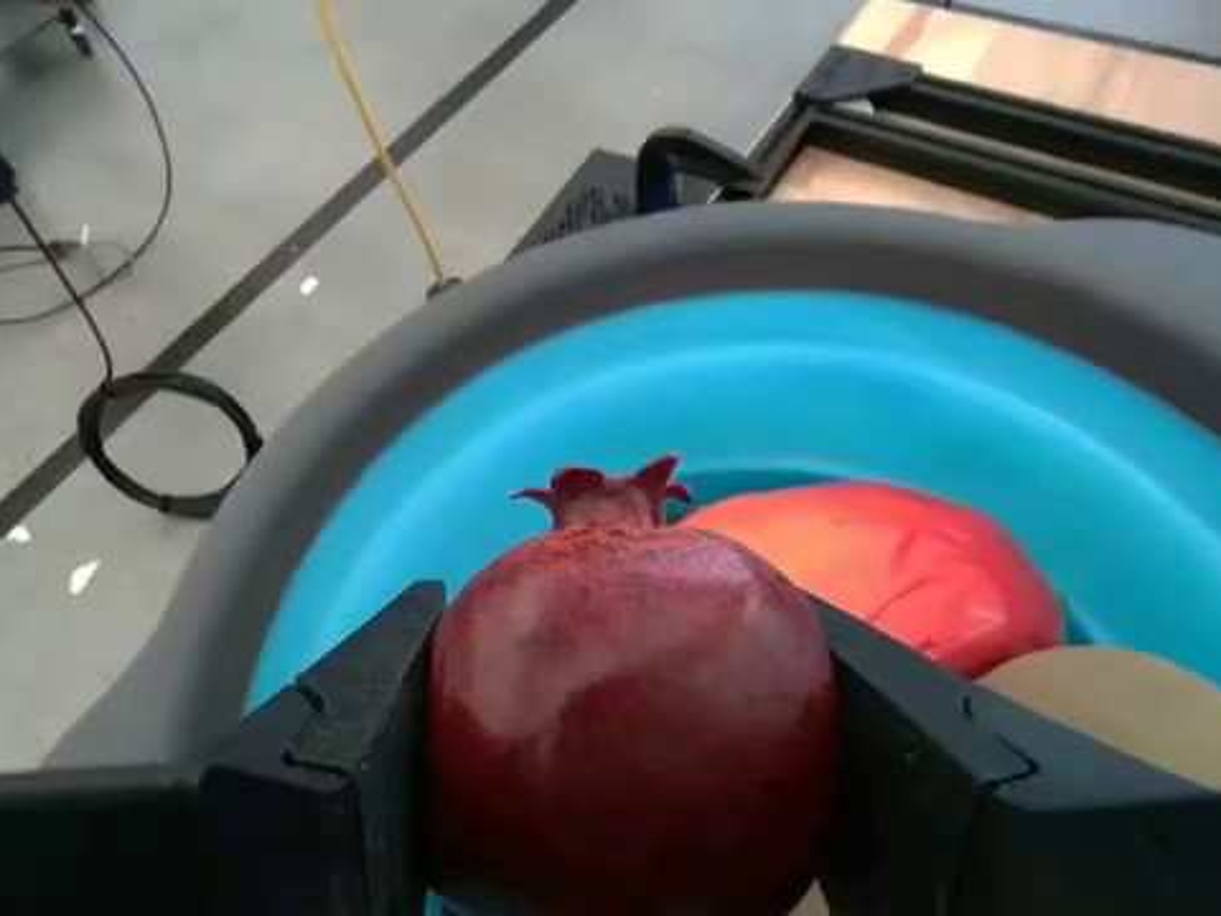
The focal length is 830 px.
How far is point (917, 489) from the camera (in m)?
0.173
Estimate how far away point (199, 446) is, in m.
1.501
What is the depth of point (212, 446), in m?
1.497
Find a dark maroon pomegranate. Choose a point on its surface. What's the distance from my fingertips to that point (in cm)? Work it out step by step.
Where the fingertips would meet: pixel (607, 610), depth ~ 11.0 cm
Dark maroon pomegranate: pixel (634, 736), depth ~ 7.2 cm
Ahead = object depth - fingertip depth = 7.2 - 11.0 = -3.8 cm
Right of the fingertips ~ -0.1 cm
Down from the fingertips ~ 0.4 cm
Straight-line distance = sqrt(ahead**2 + right**2 + down**2) = sqrt((-3.8)**2 + (-0.1)**2 + 0.4**2) = 3.8 cm
